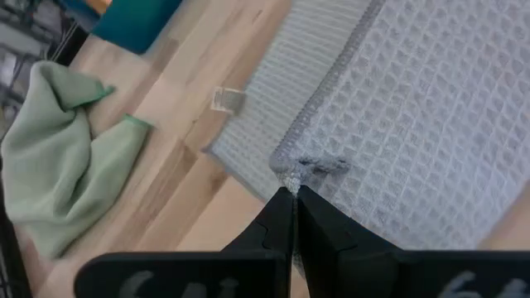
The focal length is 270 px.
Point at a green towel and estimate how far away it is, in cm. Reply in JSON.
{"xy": [57, 165], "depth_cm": 33.4}
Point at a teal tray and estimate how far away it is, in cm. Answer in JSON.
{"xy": [132, 16], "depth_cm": 32.1}
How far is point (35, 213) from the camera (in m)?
0.309
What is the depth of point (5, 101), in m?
2.542
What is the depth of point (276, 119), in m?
0.237
